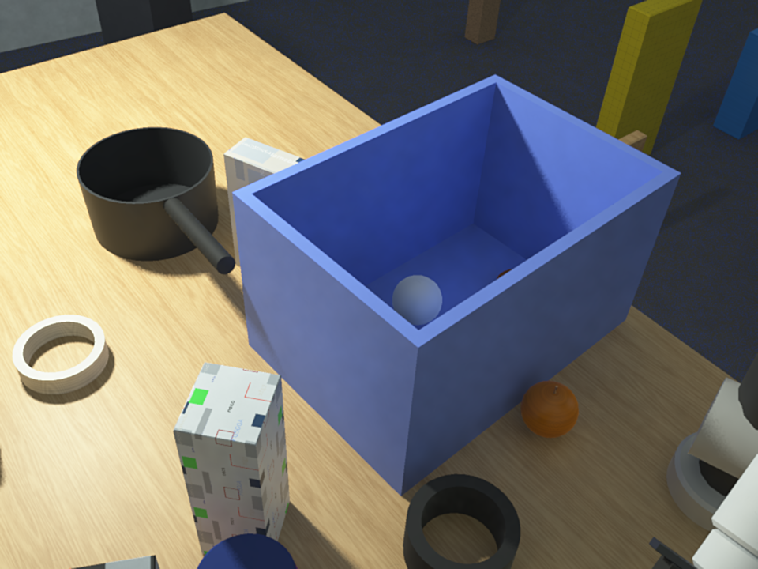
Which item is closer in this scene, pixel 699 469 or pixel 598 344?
pixel 699 469

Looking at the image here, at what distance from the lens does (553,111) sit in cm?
88.5

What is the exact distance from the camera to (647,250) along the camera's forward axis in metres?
0.869

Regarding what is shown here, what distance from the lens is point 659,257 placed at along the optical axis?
2356 mm

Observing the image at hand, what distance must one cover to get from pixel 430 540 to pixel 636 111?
209.7 centimetres

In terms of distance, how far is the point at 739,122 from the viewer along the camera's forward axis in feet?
9.264

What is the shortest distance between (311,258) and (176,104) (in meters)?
0.703

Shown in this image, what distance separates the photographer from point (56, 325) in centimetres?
88.4

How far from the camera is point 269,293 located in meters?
0.790

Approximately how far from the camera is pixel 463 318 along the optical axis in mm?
641

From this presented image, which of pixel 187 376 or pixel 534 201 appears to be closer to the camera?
pixel 187 376

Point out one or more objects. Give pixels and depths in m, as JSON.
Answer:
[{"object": "box", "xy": [234, 454], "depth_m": 0.589}]

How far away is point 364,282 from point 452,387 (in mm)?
296

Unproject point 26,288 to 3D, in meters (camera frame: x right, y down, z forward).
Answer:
(-0.433, 0.005, 0.952)

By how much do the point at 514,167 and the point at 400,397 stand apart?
411 mm

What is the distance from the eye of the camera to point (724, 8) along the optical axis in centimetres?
370.5

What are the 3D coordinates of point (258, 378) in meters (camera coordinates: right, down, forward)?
(-0.097, 0.076, 0.621)

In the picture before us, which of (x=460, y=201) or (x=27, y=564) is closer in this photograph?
(x=27, y=564)
